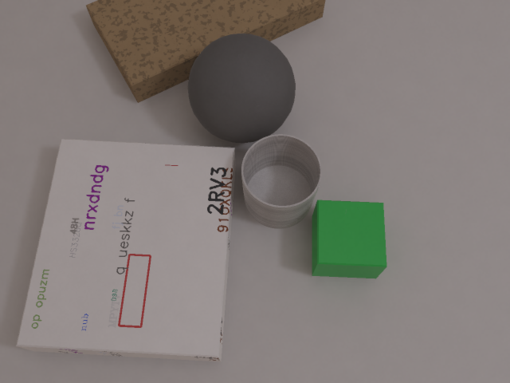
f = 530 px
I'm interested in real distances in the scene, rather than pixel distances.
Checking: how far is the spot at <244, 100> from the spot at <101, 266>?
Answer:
12.1 cm
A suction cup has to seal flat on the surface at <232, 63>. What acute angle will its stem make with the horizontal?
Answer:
80 deg
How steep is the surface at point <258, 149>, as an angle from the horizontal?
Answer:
89 deg
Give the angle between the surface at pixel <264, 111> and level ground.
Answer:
62 deg
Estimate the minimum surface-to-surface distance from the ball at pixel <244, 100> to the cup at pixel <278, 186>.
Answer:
0.7 cm
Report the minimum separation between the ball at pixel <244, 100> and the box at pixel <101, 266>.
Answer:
0.5 cm
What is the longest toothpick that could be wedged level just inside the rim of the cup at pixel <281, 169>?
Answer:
4.4 cm
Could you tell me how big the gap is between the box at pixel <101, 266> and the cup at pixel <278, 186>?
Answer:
0.6 cm
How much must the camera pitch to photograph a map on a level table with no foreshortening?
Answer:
22 deg
